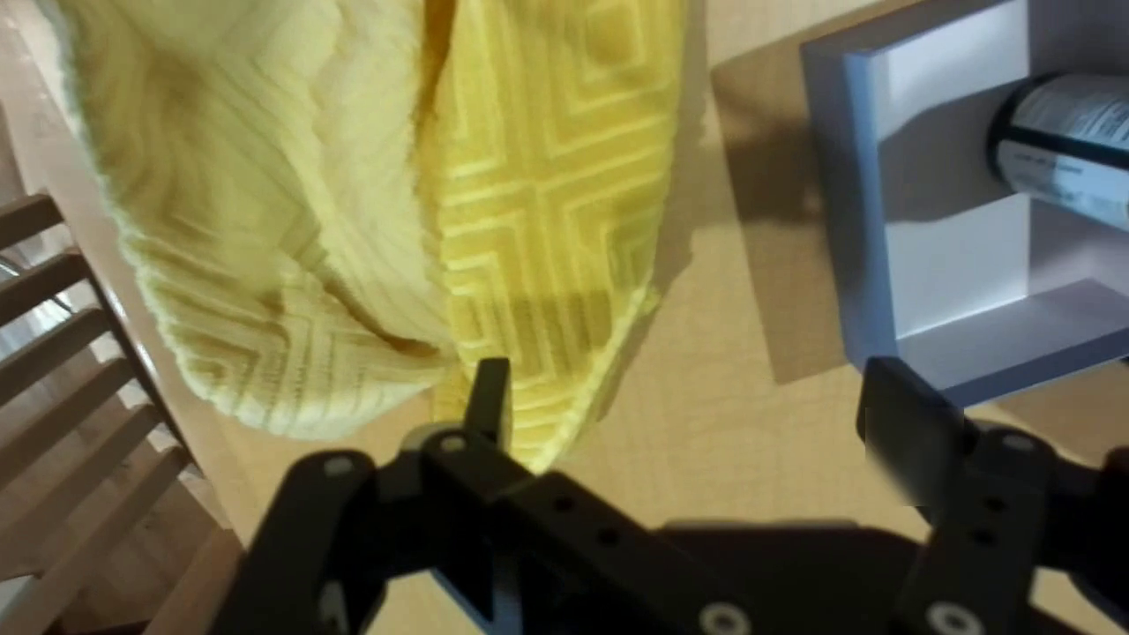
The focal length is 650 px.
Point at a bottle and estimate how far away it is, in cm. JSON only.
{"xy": [1060, 124], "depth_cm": 24.2}
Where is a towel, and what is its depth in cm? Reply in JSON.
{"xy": [382, 161], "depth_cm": 24.0}
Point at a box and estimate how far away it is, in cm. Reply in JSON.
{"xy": [982, 276], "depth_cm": 31.0}
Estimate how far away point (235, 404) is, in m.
0.239
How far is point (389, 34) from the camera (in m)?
0.220
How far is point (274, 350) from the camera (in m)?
0.245
